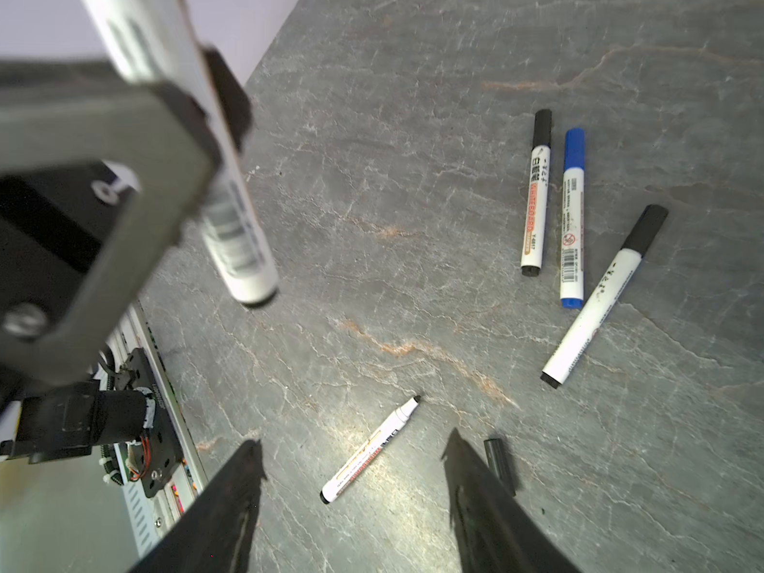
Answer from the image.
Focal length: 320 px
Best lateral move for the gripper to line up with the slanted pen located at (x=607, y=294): right.
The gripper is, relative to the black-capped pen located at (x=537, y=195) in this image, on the left.
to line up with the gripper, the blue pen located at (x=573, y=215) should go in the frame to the left.
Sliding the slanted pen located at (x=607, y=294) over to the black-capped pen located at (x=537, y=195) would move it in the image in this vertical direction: up.
